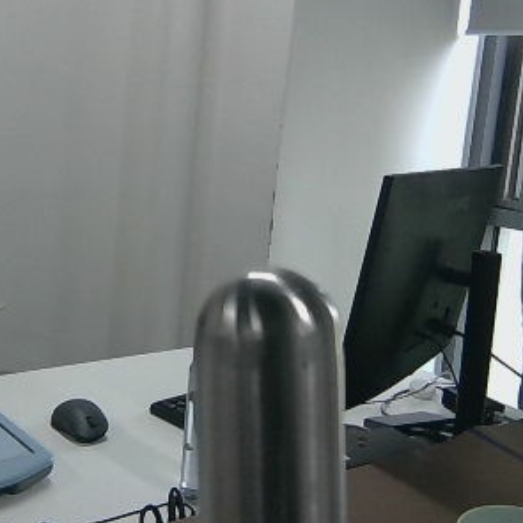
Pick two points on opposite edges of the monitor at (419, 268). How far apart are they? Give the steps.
True size ≈ 31.0 cm
Opposite edges: (390, 385), (444, 171)
Size in pixels = √((444 − 390)² + (385 − 171)²) = 221 px
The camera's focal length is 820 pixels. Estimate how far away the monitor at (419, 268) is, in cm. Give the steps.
Depth = focal length × true size ÷ size in pixels = 820 × 31.0 ÷ 221 = 115.0 cm
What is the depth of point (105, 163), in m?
2.847
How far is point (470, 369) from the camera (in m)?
1.202
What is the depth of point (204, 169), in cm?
265.4
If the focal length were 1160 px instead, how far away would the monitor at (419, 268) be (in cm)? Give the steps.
Depth = focal length × true size ÷ size in pixels = 1160 × 31.0 ÷ 221 = 162.7 cm
